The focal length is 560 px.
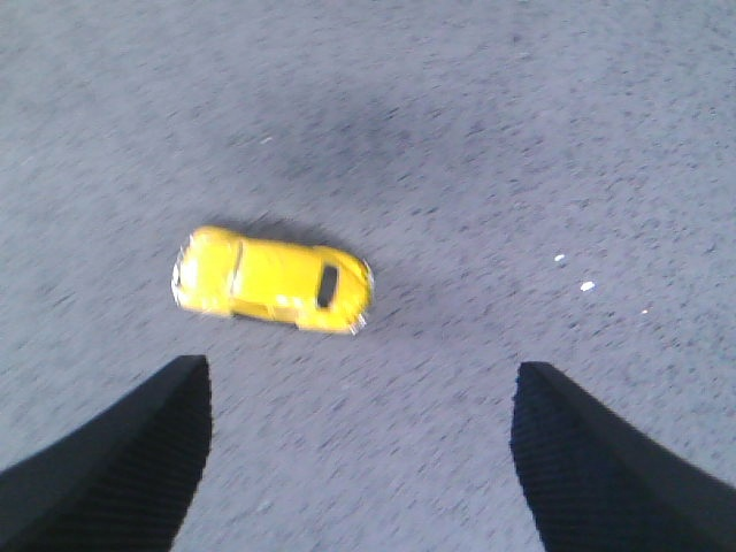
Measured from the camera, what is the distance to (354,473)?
1.035 feet

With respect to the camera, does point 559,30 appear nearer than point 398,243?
No

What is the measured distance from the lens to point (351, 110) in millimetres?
357

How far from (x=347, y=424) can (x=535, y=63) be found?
0.25m

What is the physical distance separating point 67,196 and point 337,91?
179 millimetres

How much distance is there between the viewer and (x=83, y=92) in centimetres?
36.7

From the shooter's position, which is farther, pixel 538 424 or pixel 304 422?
pixel 304 422

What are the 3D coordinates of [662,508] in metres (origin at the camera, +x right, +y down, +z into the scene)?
(0.034, 0.028, 0.066)

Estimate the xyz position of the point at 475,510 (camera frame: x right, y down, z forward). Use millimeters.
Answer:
(61, 135, 310)

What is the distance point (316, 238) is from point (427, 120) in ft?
0.33

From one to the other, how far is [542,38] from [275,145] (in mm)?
182

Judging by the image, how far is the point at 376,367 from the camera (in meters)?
0.33

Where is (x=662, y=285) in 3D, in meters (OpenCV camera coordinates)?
(0.173, 0.013, 0.331)

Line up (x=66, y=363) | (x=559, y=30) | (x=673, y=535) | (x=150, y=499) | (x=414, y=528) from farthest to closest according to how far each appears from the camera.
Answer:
1. (x=559, y=30)
2. (x=66, y=363)
3. (x=414, y=528)
4. (x=150, y=499)
5. (x=673, y=535)

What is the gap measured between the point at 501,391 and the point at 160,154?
0.25 metres

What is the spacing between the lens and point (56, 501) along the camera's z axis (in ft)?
0.21

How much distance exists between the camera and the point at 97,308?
33.7cm

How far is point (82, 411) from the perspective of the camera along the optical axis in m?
0.33

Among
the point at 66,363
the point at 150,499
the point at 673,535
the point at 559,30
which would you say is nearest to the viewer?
the point at 673,535

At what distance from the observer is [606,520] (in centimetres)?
7.8

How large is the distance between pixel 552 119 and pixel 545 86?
0.071ft

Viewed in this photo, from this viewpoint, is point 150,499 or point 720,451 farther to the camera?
point 720,451

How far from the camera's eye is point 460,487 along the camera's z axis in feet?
1.03
